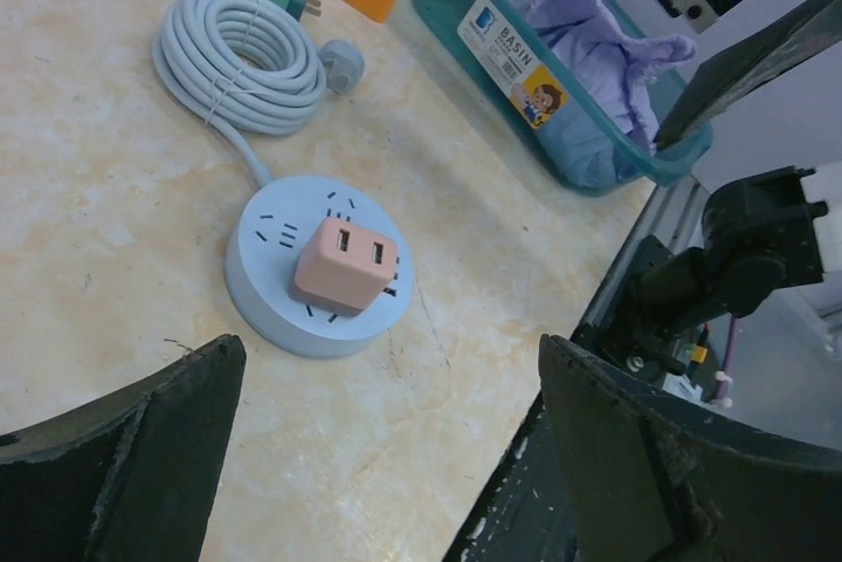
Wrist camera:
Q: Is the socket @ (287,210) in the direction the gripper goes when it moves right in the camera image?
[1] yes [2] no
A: 2
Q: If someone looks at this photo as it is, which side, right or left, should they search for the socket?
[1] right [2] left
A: 2
